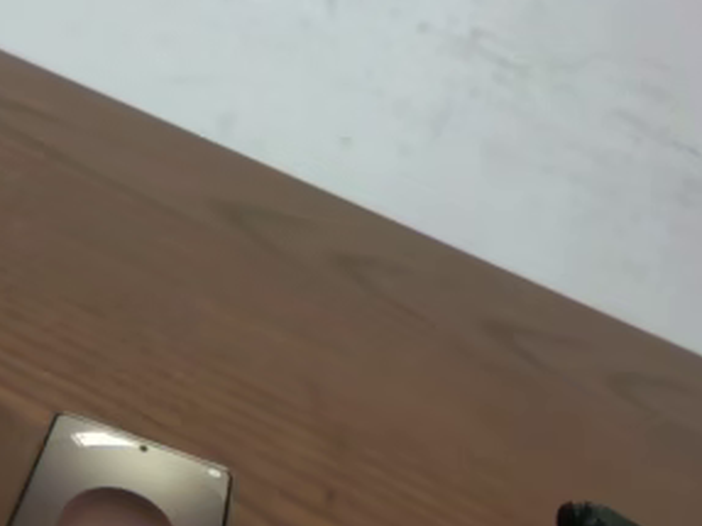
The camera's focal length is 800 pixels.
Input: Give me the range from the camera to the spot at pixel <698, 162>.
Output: 62.5cm from the camera.
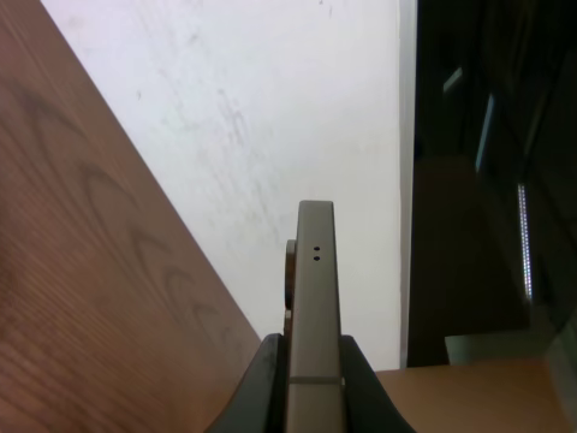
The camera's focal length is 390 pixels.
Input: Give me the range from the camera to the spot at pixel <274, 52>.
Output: 43.6cm from the camera.
